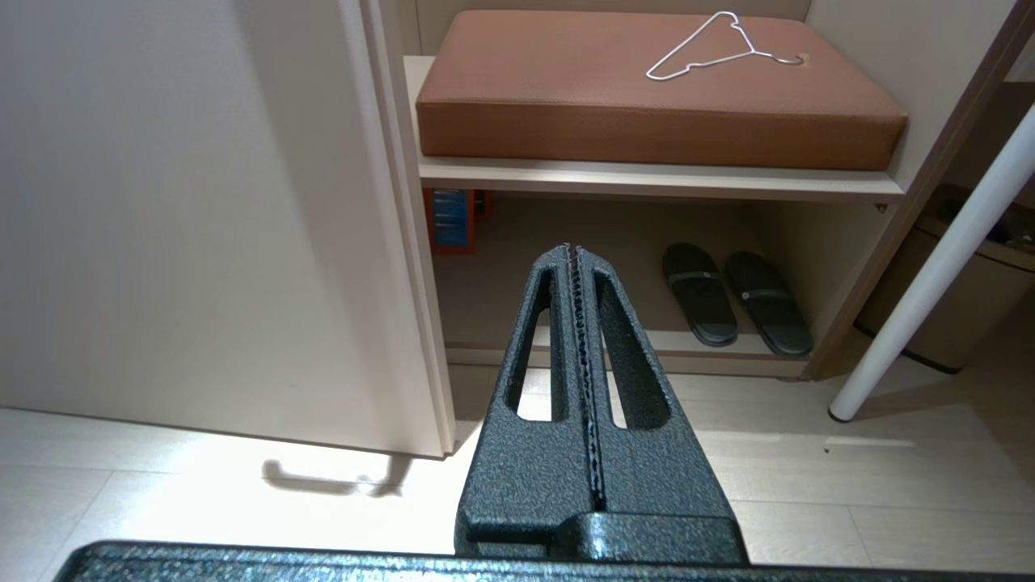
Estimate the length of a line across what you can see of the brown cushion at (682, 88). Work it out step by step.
Real size ≈ 67.5 cm
Endpoints: (425, 80), (889, 96)
Apparent size = √((889 - 425)² + (96 - 80)²) = 464 px
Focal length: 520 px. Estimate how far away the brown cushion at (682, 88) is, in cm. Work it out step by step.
Distance from the camera = focal length × real size / apparent size = 520 × 67.5 / 464 = 75.6 cm
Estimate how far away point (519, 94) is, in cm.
73.7
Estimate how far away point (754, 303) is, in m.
1.03
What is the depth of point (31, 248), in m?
0.67
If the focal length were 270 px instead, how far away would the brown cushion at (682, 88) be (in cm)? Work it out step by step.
Distance from the camera = focal length × real size / apparent size = 270 × 67.5 / 464 = 39.3 cm
